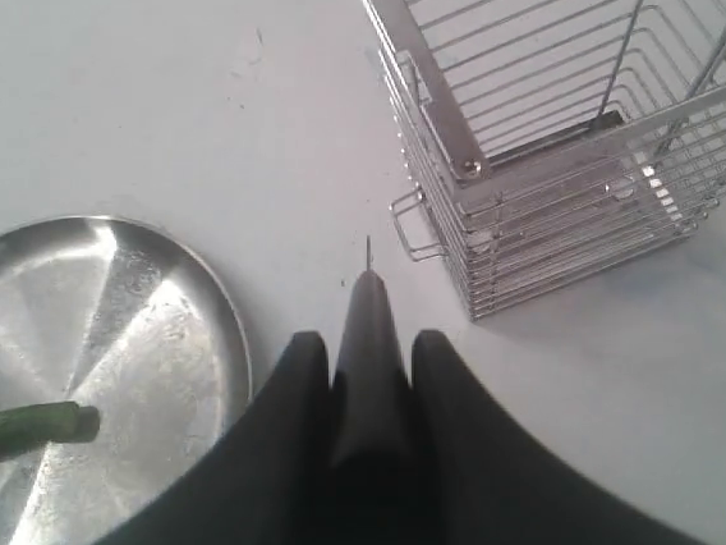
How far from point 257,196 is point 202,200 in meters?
0.040

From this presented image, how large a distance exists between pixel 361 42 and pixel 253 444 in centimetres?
45.6

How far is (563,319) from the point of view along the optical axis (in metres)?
0.404

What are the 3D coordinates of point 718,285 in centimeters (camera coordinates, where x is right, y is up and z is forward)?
(22.5, -0.8, 40.6)

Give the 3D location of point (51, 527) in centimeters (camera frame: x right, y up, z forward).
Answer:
(-18.3, -15.0, 38.0)

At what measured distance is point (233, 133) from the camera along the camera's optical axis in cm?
47.1

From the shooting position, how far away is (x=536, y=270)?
1.342ft

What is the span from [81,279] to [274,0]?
0.273 meters

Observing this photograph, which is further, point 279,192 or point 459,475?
point 279,192

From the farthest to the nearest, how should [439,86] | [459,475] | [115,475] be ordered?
[115,475] > [439,86] > [459,475]

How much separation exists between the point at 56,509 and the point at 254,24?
0.377m

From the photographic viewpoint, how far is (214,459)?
86mm

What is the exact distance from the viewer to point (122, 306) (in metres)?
0.425

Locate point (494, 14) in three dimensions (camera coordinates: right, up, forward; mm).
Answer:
(104, 205, 496)

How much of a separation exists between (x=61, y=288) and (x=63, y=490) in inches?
5.15

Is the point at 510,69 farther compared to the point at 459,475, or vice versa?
the point at 510,69

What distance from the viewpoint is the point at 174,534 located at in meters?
0.069

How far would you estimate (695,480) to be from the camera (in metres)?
0.368

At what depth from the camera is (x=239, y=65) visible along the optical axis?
1.619 feet

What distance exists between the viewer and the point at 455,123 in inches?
7.97

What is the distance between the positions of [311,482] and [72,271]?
39.7 centimetres

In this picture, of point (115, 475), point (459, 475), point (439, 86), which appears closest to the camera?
point (459, 475)
